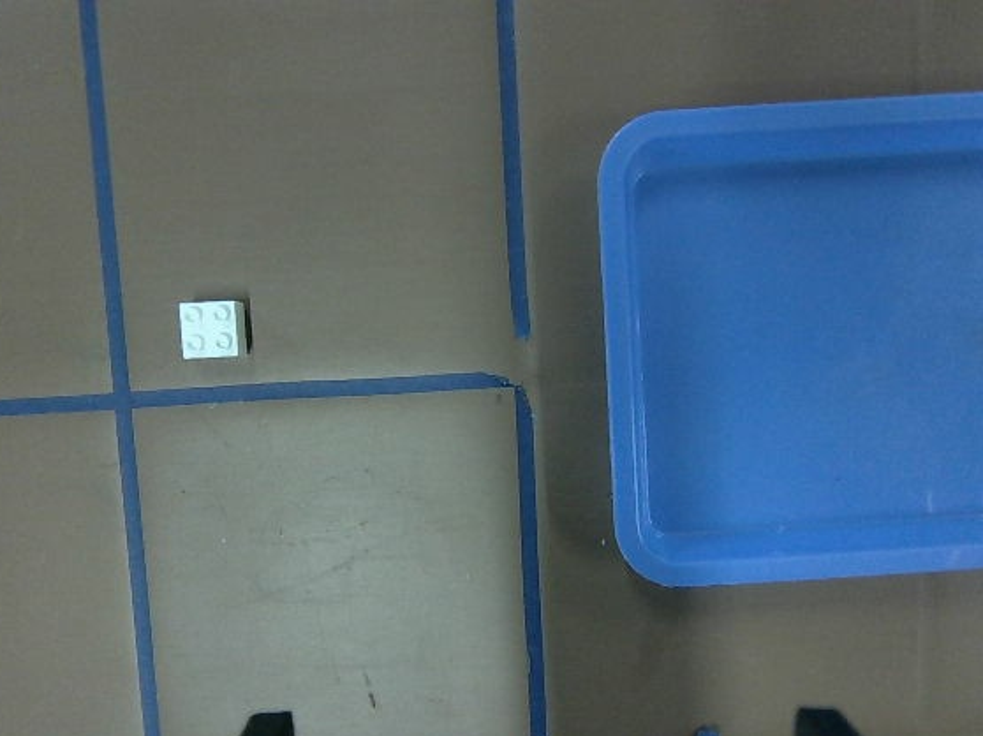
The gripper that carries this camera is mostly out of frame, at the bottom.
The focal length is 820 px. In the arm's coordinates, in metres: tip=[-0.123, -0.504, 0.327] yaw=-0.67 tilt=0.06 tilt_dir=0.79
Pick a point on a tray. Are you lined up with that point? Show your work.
Tray: at (823, 268)
Going straight down, the gripper lands at: (507, 493)
Gap right in the image ≈ 0.188 m
Gap up in the image ≈ 0.131 m
Image right, in the arm's axes = (cos(yaw), sin(yaw)) = (cos(-0.67), sin(-0.67)) = (0.784, -0.621)
Image up, in the arm's axes = (-sin(yaw), cos(yaw)) = (0.621, 0.784)
Move = gap right * image right + gap up * image up = 0.188 * (0.784, -0.621) + 0.131 * (0.621, 0.784) = (0.229, -0.014) m
Goal = tip + move = (-0.123, -0.504) + (0.229, -0.014) = (0.106, -0.518) m
Distance to move = sqrt(0.229^2 + (-0.014)^2) = 0.229 m
Lined up (within 0.02 m)? 0.229 >= 0.02, so no
